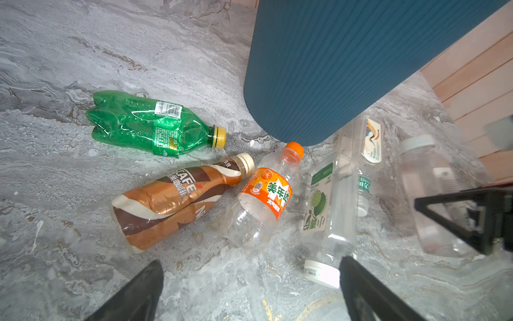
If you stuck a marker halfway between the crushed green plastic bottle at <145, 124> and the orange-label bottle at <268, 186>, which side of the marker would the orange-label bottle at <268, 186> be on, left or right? right
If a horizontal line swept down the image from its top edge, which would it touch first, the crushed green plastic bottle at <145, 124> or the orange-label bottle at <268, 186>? the crushed green plastic bottle
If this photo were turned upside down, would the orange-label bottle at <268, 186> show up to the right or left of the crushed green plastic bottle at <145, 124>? left
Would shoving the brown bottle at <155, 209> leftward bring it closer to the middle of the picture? no
